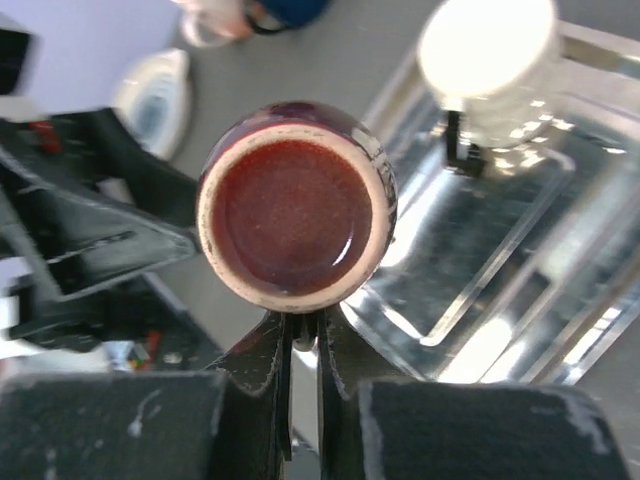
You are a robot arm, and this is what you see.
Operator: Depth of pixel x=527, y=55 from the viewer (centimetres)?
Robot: 23.4
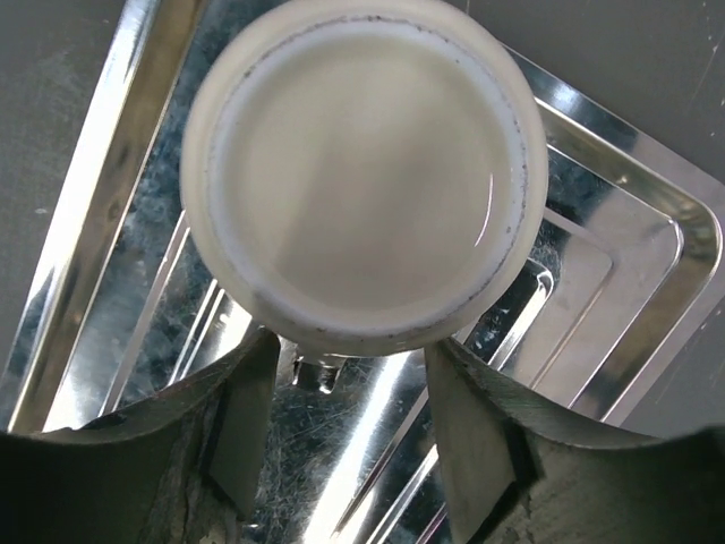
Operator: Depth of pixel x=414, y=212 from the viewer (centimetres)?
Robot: 9.5
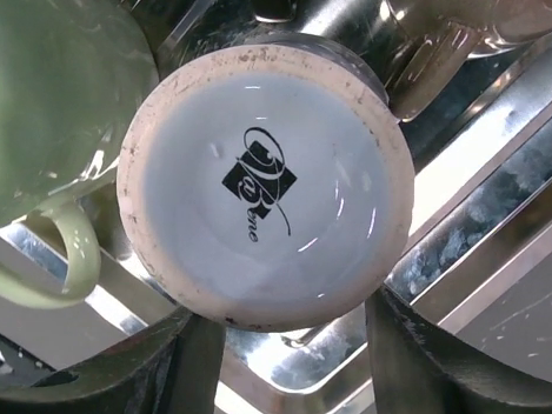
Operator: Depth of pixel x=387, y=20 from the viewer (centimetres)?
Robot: 17.9
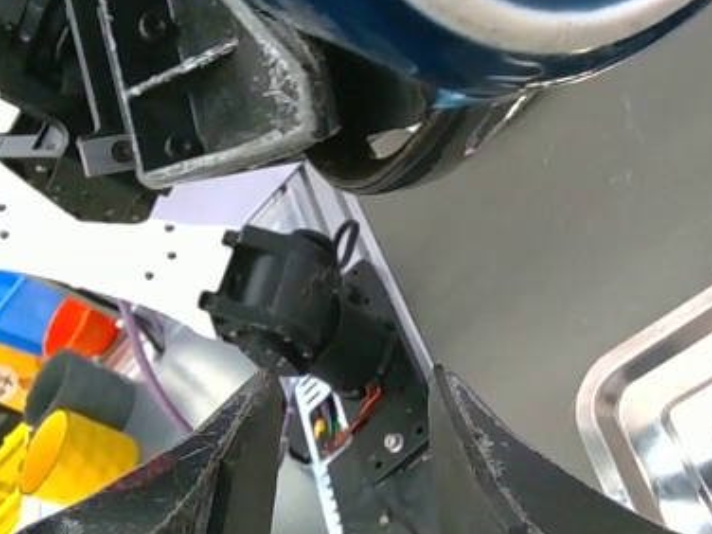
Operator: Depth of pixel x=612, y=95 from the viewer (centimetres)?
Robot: 53.4
